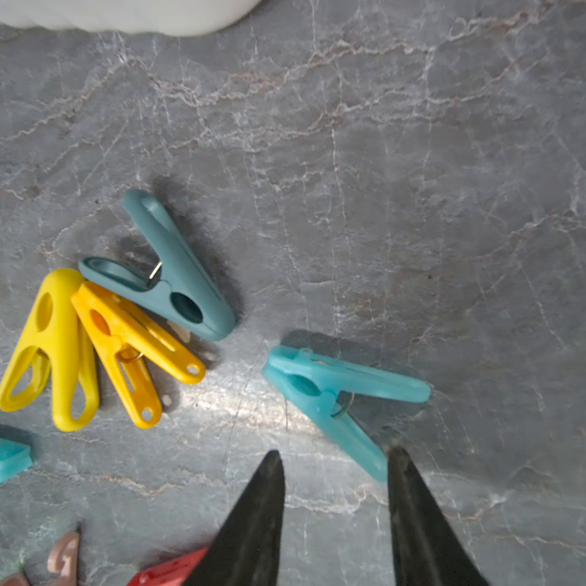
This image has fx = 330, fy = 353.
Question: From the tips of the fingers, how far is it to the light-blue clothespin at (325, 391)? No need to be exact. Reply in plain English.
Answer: approx 1 inch

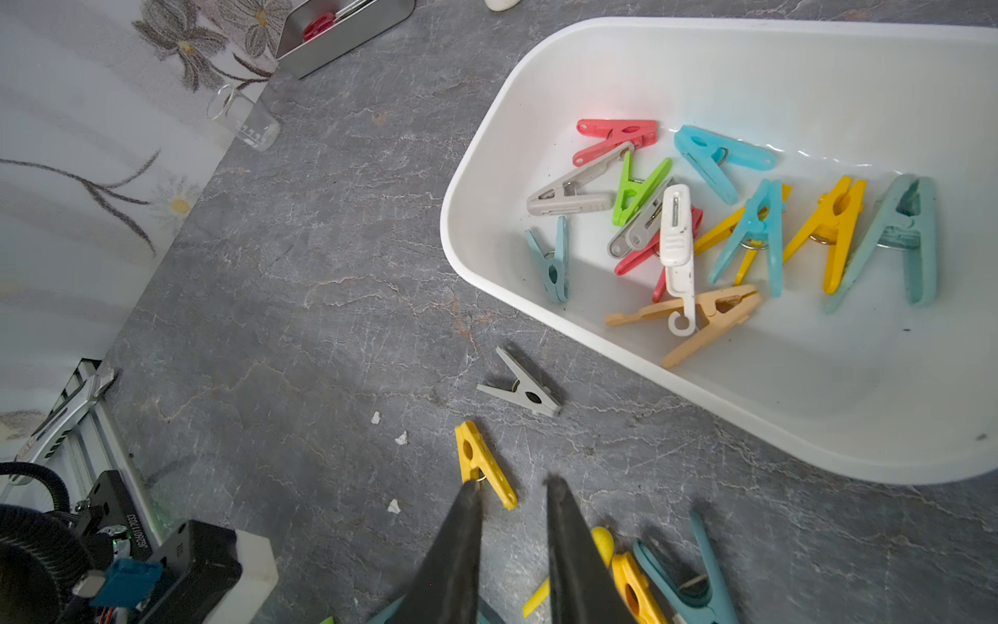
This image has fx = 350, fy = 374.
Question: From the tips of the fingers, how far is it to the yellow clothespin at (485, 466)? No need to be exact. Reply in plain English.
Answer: approx 5 inches

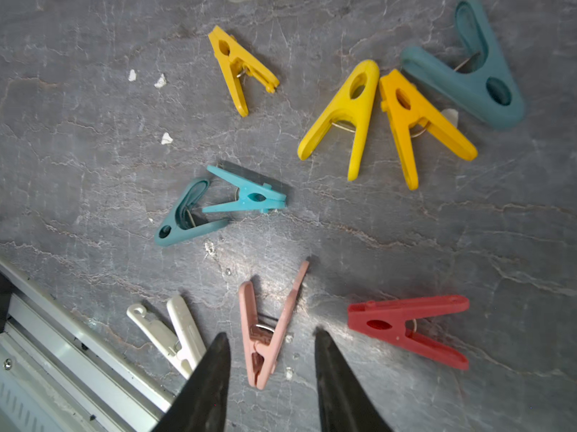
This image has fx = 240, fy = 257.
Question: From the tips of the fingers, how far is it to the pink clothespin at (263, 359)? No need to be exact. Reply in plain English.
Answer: approx 3 inches

